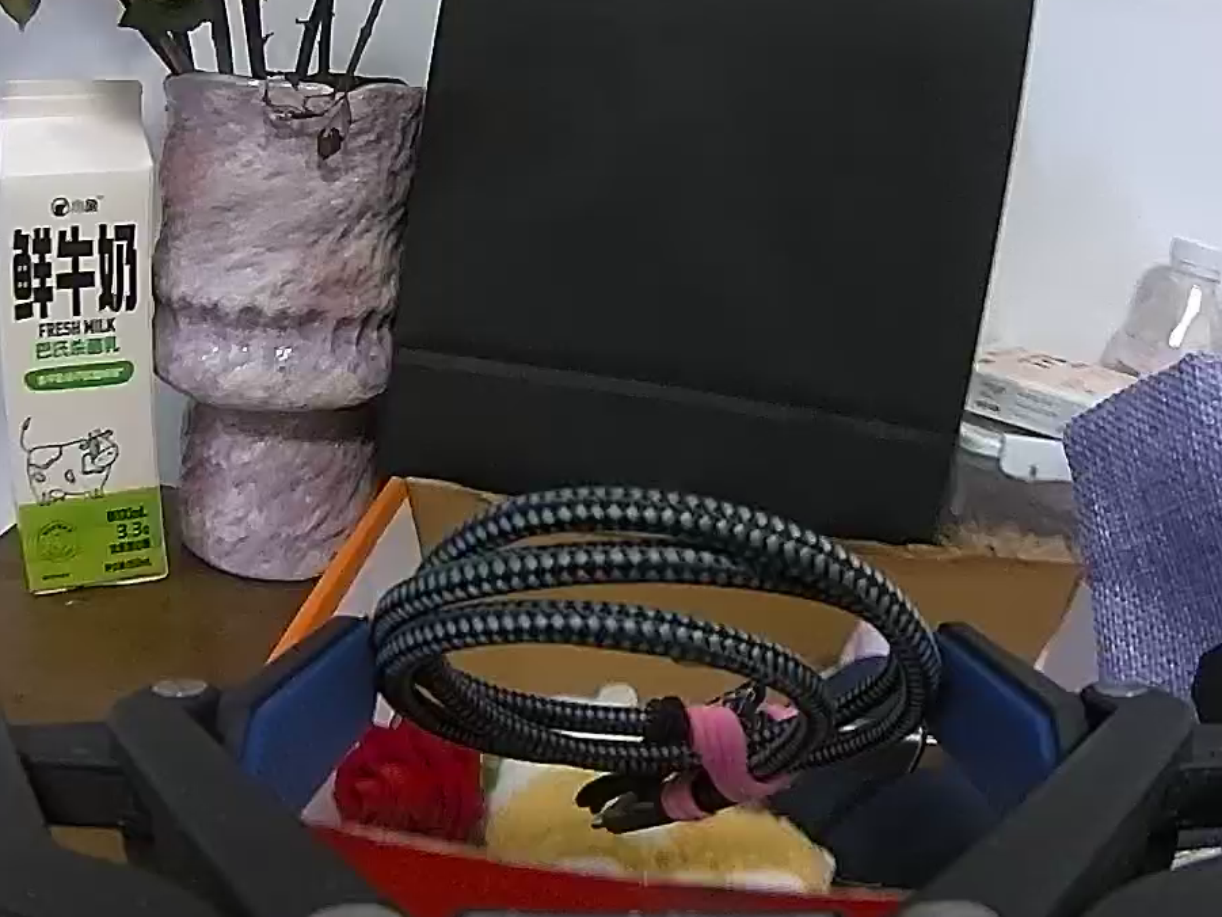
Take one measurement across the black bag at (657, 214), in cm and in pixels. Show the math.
Real span: about 24.6 cm
Edges: (414, 182), (990, 258)
Span in the image = sqrt((990 - 414)^2 + (258 - 182)^2) = 581 px
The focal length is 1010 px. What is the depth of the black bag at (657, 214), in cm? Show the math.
Depth = focal length * real span / span in the image = 1010 * 24.6 / 581 = 42.8 cm
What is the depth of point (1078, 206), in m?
0.522
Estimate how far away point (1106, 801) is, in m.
0.074
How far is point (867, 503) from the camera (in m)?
0.441
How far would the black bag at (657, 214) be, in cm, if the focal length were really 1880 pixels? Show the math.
Depth = focal length * real span / span in the image = 1880 * 24.6 / 581 = 79.6 cm
